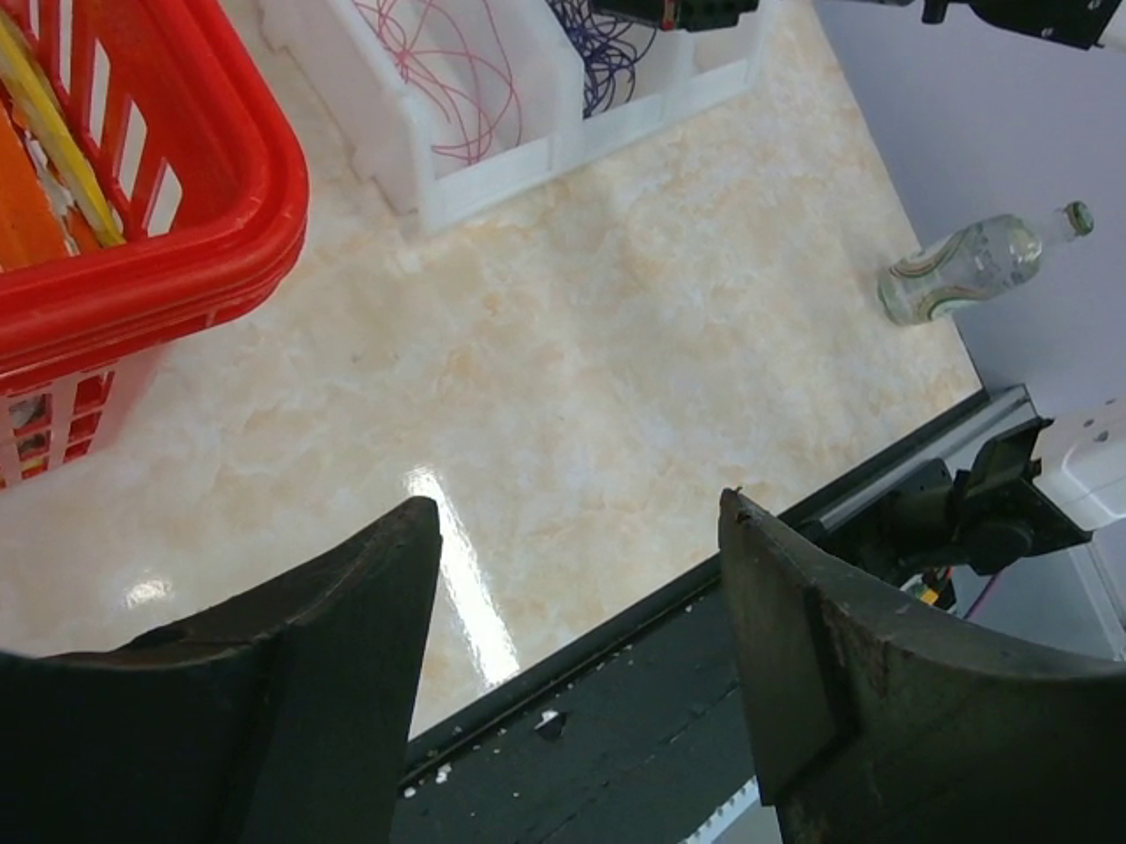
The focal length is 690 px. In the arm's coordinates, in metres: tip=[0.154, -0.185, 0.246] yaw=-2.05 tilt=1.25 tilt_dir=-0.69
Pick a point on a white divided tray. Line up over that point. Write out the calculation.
White divided tray: pixel (447, 153)
Going straight down, the gripper lands at: (339, 588)
Error right in the image ~ 0.037 m
Error up in the image ~ 0.272 m
Image right, in the arm's axes = (cos(yaw), sin(yaw)) = (cos(-2.05), sin(-2.05)) = (-0.461, -0.887)
Image up, in the arm's axes = (-sin(yaw), cos(yaw)) = (0.887, -0.461)
Move = error right * image right + error up * image up = 0.037 * (-0.461, -0.887) + 0.272 * (0.887, -0.461) = (0.224, -0.158) m
Goal = tip + move = (0.154, -0.185) + (0.224, -0.158) = (0.378, -0.343) m
Length of the move = sqrt(0.224**2 + (-0.158)**2) = 0.274 m
Already lined up (within 0.02 m)? 0.274 >= 0.02, so no
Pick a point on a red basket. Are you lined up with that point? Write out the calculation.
Red basket: pixel (185, 136)
Going straight down, the gripper lands at: (339, 588)
Error right in the image ~ -0.086 m
Error up in the image ~ 0.070 m
Image right, in the arm's axes = (cos(yaw), sin(yaw)) = (cos(-2.05), sin(-2.05)) = (-0.461, -0.887)
Image up, in the arm's axes = (-sin(yaw), cos(yaw)) = (0.887, -0.461)
Move = error right * image right + error up * image up = -0.086 * (-0.461, -0.887) + 0.070 * (0.887, -0.461) = (0.102, 0.044) m
Goal = tip + move = (0.154, -0.185) + (0.102, 0.044) = (0.256, -0.141) m
Length of the move = sqrt(0.102**2 + 0.044**2) = 0.111 m
Lined up (within 0.02 m)? 0.111 >= 0.02, so no
